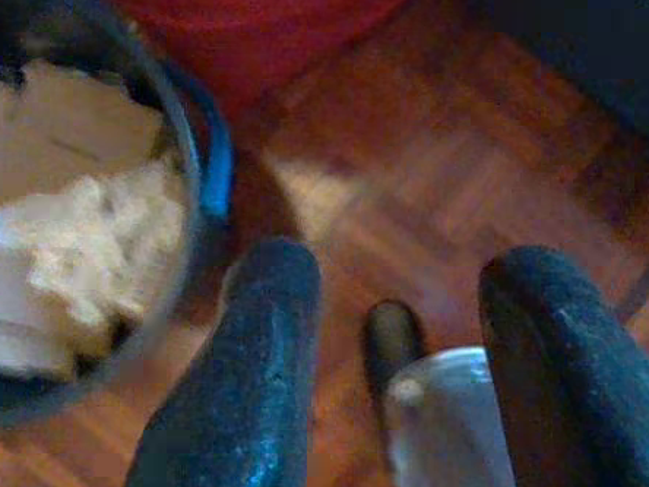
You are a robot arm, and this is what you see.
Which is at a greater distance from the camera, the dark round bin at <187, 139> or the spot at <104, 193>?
That's the spot at <104, 193>.

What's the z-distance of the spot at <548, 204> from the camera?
Estimated at 0.651 metres.

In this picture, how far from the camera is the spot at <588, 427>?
Estimated at 0.060 metres.

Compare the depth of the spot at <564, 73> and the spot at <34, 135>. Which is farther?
Farther: the spot at <564, 73>

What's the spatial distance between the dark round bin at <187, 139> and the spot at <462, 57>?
Just about 0.391 metres.

